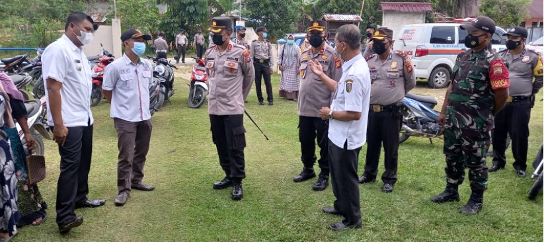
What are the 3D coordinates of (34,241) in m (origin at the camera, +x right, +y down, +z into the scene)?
(-1.85, 0.93, 3.16)

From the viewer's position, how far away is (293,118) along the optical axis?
765cm

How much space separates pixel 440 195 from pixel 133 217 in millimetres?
2882

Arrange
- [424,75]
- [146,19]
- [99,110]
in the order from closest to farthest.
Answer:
1. [99,110]
2. [424,75]
3. [146,19]

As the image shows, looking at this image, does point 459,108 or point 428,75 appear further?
point 428,75

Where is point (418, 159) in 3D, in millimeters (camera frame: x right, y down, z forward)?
(1889, 500, 5238)

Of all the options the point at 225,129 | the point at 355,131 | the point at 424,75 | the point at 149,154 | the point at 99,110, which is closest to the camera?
the point at 355,131

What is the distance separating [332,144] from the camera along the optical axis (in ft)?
10.5

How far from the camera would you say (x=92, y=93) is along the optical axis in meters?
8.30

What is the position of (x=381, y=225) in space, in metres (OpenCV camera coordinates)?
(0.92, 0.88, 3.43)

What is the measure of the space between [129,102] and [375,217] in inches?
98.4

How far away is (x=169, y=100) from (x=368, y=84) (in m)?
6.84

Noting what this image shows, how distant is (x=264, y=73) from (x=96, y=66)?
351 centimetres

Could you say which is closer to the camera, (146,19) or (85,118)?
(85,118)

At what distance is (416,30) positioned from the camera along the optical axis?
11000mm

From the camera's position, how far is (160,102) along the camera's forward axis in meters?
7.93

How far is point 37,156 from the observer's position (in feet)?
11.0

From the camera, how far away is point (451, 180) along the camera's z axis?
3.86m

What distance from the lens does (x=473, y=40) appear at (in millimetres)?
3445

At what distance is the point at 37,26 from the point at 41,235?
18357 millimetres

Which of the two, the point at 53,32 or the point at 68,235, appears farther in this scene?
the point at 53,32

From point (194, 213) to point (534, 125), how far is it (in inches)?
256

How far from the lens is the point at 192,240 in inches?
126
